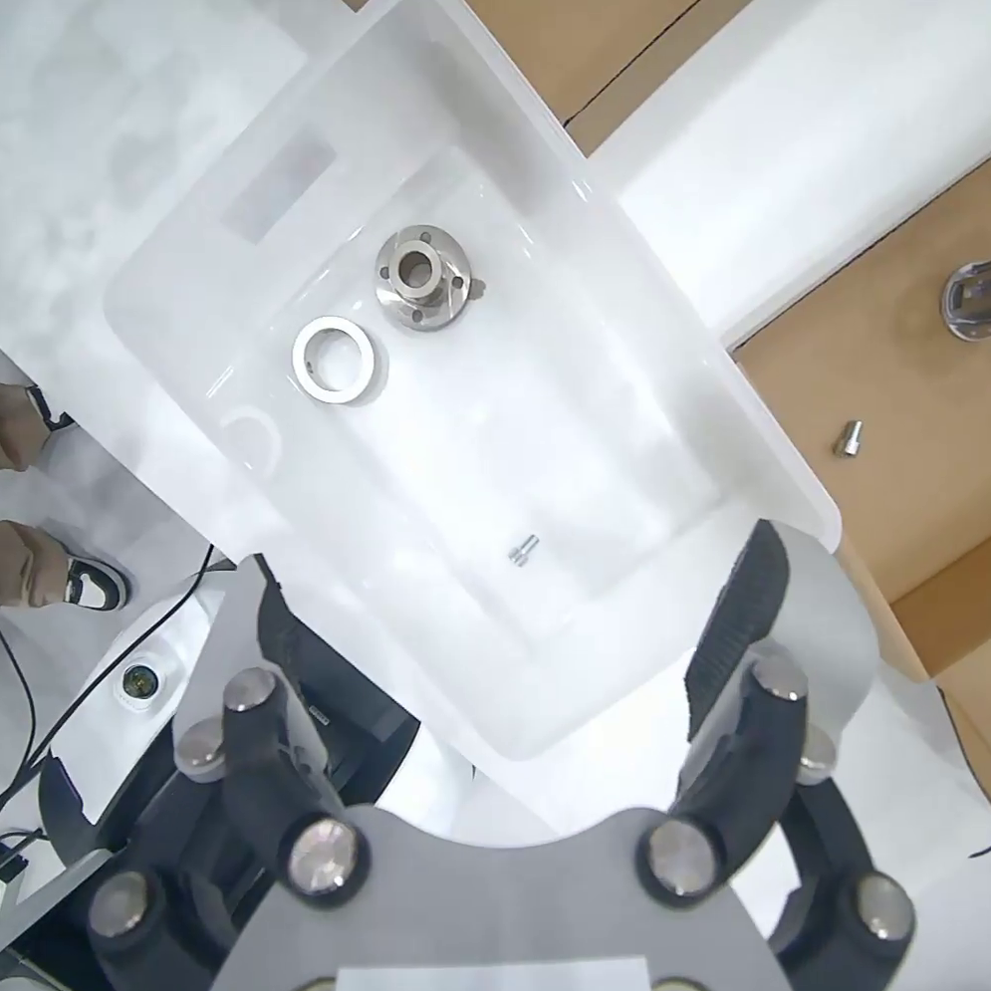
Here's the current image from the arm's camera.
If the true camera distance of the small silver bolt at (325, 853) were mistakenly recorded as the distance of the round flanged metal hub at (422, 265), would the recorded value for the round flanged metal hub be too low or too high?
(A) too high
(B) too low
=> (B)
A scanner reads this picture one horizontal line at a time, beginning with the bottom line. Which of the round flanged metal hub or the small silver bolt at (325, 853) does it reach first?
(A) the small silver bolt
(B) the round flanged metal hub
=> (A)
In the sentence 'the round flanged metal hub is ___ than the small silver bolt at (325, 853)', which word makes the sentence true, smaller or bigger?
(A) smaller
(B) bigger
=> (B)
